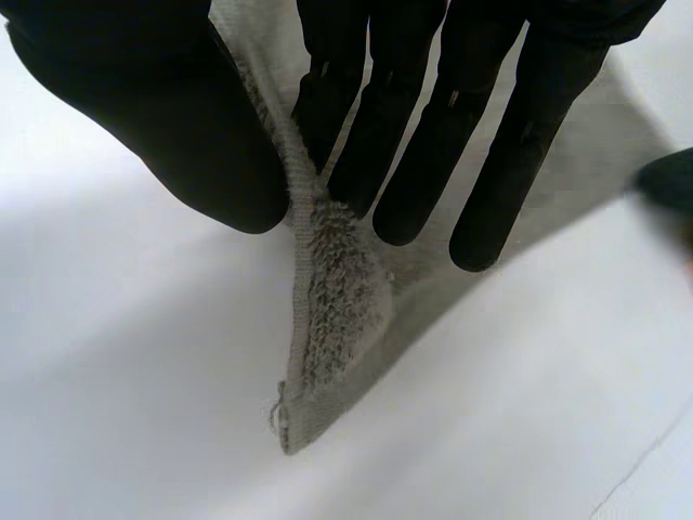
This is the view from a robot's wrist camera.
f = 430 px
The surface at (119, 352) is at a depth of nineteen centimetres.
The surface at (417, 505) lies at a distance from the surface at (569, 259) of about eighteen centimetres.
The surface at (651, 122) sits thirty-seven centimetres from the camera.
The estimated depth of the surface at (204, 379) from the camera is twenty centimetres.
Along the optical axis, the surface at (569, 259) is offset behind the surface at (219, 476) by nine centimetres.
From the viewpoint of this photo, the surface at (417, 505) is twenty-two centimetres away.
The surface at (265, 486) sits twenty centimetres from the camera.
